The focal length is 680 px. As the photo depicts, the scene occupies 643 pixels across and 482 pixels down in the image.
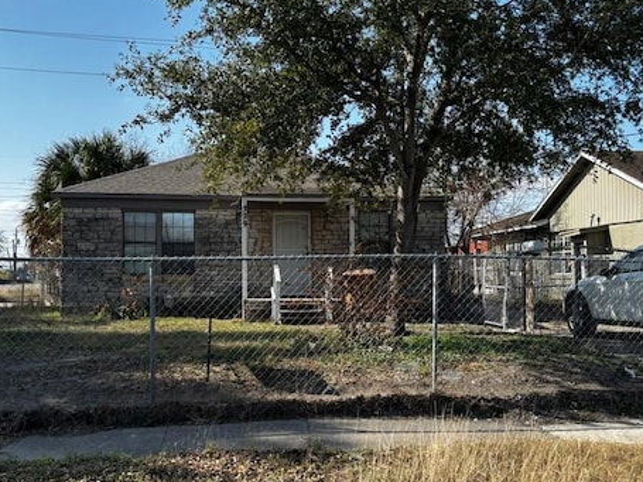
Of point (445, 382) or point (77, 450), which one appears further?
point (445, 382)

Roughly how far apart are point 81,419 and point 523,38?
23.5ft

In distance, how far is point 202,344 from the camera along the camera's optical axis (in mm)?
10387

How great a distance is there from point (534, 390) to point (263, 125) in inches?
198

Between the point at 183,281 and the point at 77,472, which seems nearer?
the point at 77,472

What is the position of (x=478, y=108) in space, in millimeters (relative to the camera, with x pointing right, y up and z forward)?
(2432, 2064, 10596)

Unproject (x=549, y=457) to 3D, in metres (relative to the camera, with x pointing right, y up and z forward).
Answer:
(1.61, -1.53, 4.84)

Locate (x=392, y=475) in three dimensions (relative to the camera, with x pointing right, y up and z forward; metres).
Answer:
(0.47, -1.57, 4.54)

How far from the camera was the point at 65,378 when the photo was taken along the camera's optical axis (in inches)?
304

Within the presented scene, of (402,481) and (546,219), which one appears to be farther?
(546,219)

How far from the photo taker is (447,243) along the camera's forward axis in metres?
18.6

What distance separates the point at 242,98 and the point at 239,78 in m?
0.33

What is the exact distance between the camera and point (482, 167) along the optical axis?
12110mm

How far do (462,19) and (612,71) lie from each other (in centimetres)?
296

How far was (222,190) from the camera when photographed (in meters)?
16.9

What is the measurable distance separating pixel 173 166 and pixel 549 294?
1081cm

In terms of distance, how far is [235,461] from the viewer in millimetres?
5188

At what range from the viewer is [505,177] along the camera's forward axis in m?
12.2

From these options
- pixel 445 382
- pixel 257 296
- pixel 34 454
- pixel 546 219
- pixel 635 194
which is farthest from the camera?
pixel 546 219

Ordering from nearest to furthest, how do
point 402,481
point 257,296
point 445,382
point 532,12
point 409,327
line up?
point 402,481, point 445,382, point 532,12, point 409,327, point 257,296

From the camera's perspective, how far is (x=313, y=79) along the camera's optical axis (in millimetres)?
9767

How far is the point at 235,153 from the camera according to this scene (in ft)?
32.5

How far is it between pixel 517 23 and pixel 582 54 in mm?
1230
